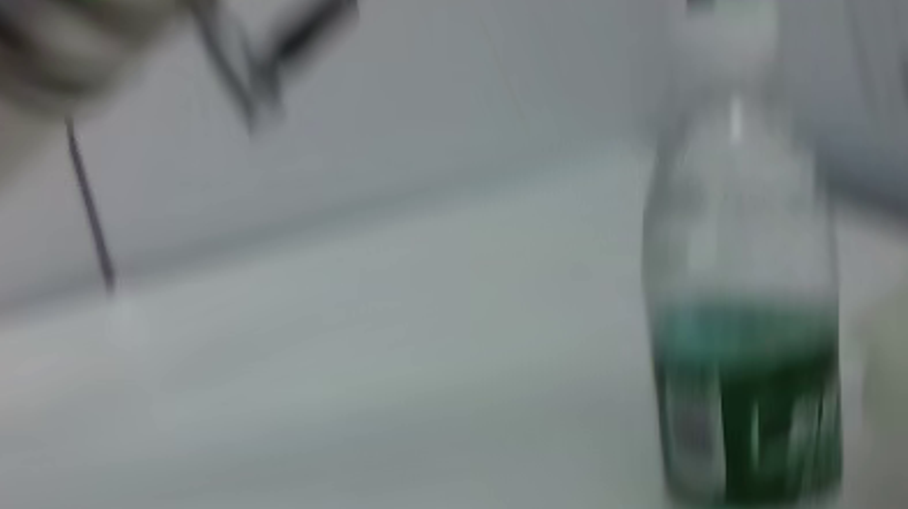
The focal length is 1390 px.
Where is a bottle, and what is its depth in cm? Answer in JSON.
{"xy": [738, 222], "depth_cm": 40.7}
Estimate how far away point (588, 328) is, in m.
0.672
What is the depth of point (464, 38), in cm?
86.2
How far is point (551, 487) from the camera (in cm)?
53.7
